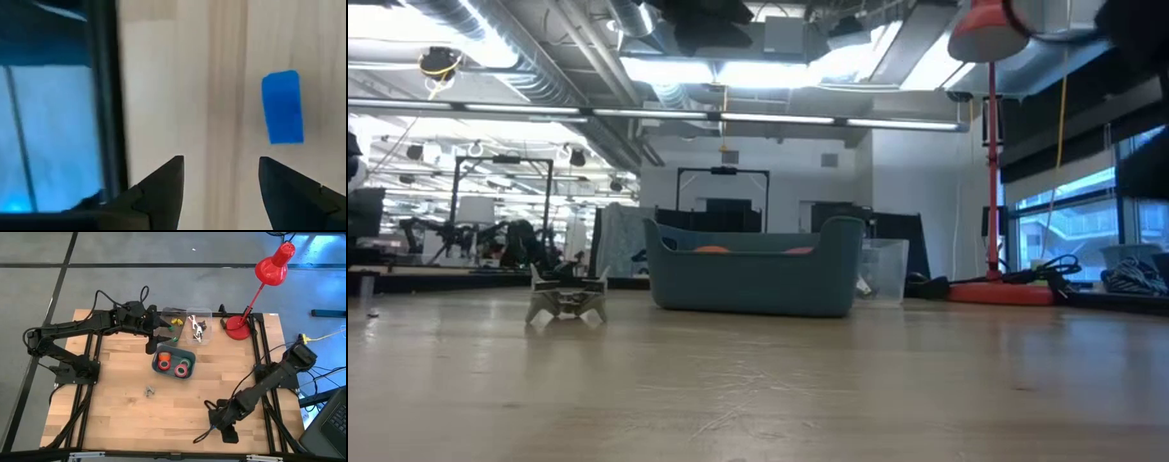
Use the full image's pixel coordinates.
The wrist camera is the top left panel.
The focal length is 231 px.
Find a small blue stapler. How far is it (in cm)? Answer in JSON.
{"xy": [282, 106], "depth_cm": 12.3}
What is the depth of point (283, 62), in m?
0.131
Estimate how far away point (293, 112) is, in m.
0.122
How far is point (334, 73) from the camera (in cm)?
12.2
